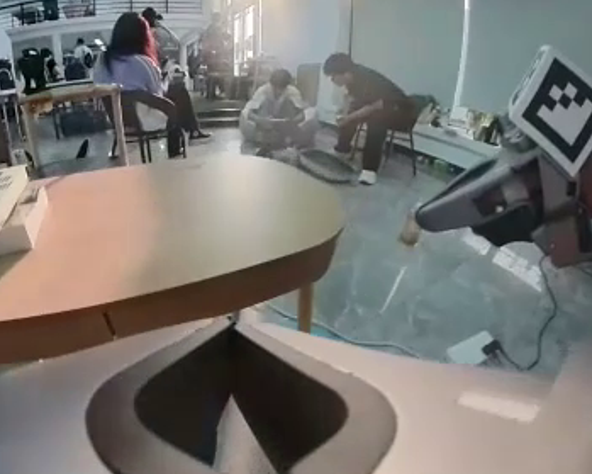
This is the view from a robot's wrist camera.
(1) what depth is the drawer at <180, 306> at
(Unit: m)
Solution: 0.324 m.
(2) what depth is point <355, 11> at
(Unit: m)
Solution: 2.909 m.
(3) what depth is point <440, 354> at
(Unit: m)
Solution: 0.808 m.
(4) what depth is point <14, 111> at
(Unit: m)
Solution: 1.952 m.
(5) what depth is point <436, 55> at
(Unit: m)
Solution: 2.385 m.
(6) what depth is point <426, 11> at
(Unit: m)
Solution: 2.224 m.
